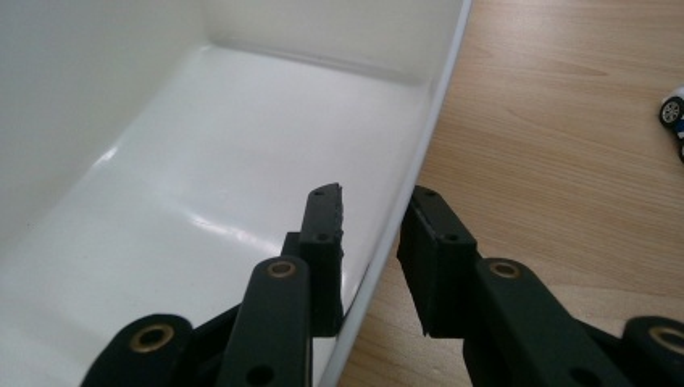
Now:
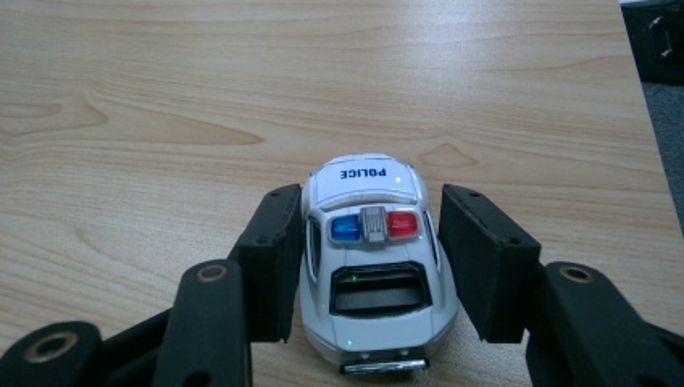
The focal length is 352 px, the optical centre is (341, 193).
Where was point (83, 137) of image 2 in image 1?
[481, 63]
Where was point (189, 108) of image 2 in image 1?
[545, 53]
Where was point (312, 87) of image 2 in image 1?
[627, 48]
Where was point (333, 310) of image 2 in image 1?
out of view
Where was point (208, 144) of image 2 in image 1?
[569, 73]
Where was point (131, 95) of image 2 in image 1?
[501, 43]
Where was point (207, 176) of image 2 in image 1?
[577, 90]
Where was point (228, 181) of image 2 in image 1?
[592, 93]
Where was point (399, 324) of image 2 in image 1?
out of view
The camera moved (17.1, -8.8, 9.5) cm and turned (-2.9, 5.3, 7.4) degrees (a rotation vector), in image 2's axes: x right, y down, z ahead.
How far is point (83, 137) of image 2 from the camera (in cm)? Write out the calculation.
In image 1: (481, 63)
Lens distortion: small
With the camera's turn undone = (481, 63) rotated by (2.9, -5.3, -7.4) degrees = (428, 32)
Disparity in x = 428 − 83 = 345 px
Pixels from centre = 428 − 341 = 87 px
Depth = (focal length × move right − pixels from centre × move ahead) / disparity = (352 × 17.1 − 87 × 9.5) / 345 = (6019.2 − 826.5) / 345 = 5192.7 / 345 = 15.1 cm
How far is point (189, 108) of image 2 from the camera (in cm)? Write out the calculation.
In image 1: (545, 53)
Lens distortion: small
With the camera's turn undone = (545, 53) rotated by (2.9, -5.3, -7.4) degrees = (488, 16)
Disparity in x = 488 − 189 = 299 px
Pixels from centre = 488 − 341 = 147 px
Depth = (focal length × move right − pixels from centre × move ahead) / disparity = (352 × 17.1 − 147 × 9.5) / 299 = (6019.2 − 1396.5) / 299 = 4622.7 / 299 = 15.5 cm
